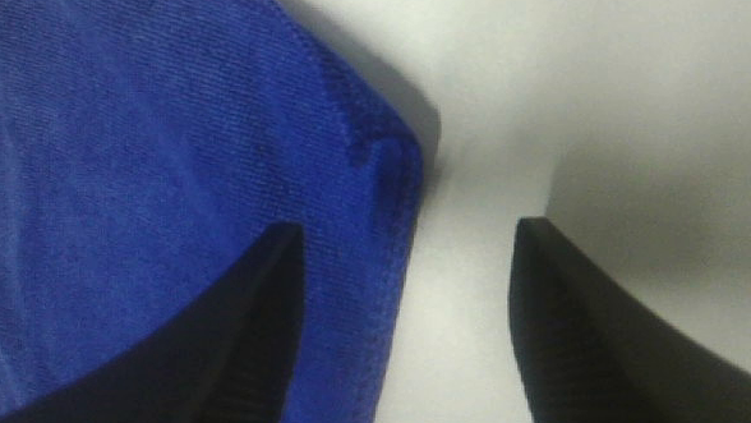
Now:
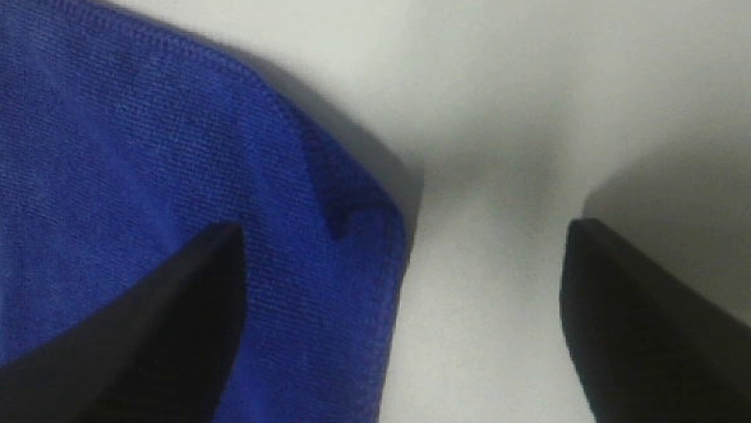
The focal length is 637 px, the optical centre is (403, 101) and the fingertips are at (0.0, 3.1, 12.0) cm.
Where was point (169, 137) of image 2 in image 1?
[185, 68]
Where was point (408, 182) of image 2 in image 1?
[426, 110]
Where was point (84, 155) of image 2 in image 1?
[100, 88]
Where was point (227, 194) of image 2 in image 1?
[244, 126]
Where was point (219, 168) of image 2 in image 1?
[235, 99]
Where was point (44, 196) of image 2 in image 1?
[58, 129]
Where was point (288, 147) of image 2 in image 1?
[306, 79]
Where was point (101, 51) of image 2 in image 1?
out of view
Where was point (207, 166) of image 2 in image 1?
[224, 98]
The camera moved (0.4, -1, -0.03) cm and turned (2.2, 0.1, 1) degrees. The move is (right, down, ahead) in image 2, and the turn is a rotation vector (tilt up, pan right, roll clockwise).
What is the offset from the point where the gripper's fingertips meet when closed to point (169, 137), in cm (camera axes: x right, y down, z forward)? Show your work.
Match in image 1: (185, 68)
Lens distortion: small
Corrected for the turn = (185, 68) rotated by (-2.2, -0.1, -1) degrees = (184, 96)
Disparity in y = 96 - 137 = -41 px
Pixels from centre = 96 - 101 = -5 px
Depth = (focal length × move down - pixels from centre × move ahead) / disparity = (637 × (-1) - (-5) × (-0.03)) / (-41) = (-637 - 0.15) / (-41) = -637.15 / (-41) = 15.5 cm
Right of the camera = (x - centre x) × depth / focal length = (169 - 403) × 15.5 / 637 = -5.7 cm
Down from the camera = (y - centre y) × depth / focal length = (137 - 101) × 15.5 / 637 = 0.9 cm
From the fingertips = (right, down, depth) - fingertips = (-5.7, 0.9, 15.5) - (0.0, 3.1, 12.0) = (-5.7, -2.2, 3.5) cm
Would the fingertips close on that exact spot? no
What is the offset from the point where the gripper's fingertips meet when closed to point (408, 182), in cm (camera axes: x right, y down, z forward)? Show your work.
Match in image 1: (426, 110)
Lens distortion: small
Corrected for the turn = (426, 110) rotated by (-2.2, -0.1, -1) degrees = (425, 134)
Disparity in y = 134 - 182 = -48 px
Pixels from centre = 134 - 101 = 33 px
Depth = (focal length × move down - pixels from centre × move ahead) / disparity = (637 × (-1) - 33 × (-0.03)) / (-48) = (-637 - (-0.99)) / (-48) = -636.01 / (-48) = 13.3 cm
Right of the camera = (x - centre x) × depth / focal length = (408 - 403) × 13.3 / 637 = 0.1 cm
Down from the camera = (y - centre y) × depth / focal length = (182 - 101) × 13.3 / 637 = 1.7 cm
From the fingertips = (right, down, depth) - fingertips = (0.1, 1.7, 13.3) - (0.0, 3.1, 12.0) = (0.1, -1.4, 1.3) cm
Would the fingertips close on that exact spot? no
